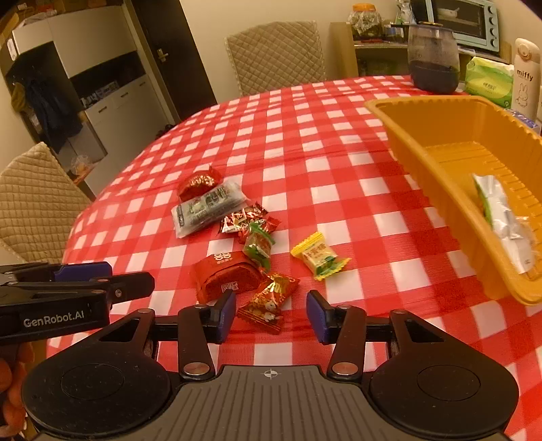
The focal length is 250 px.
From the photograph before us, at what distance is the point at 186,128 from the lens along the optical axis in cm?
53.3

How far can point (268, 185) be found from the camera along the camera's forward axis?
0.965 ft

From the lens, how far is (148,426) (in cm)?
3.5

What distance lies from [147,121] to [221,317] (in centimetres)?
298.5

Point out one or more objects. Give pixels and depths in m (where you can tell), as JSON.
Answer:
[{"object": "yellow candy", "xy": [319, 257], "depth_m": 0.194}, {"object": "red-gold candy", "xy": [270, 302], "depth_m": 0.171}, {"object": "flat red packet", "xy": [226, 276], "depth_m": 0.193}, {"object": "orange tray", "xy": [437, 176], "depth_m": 0.150}, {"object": "silver packet", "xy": [505, 221]}]

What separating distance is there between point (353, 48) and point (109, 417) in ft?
3.675

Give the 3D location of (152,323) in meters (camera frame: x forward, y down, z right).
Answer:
(0.080, 0.032, -0.042)

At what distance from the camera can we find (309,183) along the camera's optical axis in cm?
27.7

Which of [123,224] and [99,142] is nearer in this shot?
[123,224]

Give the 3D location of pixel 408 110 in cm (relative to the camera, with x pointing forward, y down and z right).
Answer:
(24.9, -15.2, 16.9)

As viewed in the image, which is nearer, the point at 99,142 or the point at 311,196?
the point at 311,196

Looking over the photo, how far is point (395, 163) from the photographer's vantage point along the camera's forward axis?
266 mm

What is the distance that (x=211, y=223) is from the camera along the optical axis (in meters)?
0.273

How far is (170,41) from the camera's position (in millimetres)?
2156

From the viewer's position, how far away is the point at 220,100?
1.320m

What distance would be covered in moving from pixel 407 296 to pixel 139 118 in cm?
289.4

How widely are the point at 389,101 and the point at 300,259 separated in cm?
21.8

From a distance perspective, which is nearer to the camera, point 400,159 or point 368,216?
point 368,216
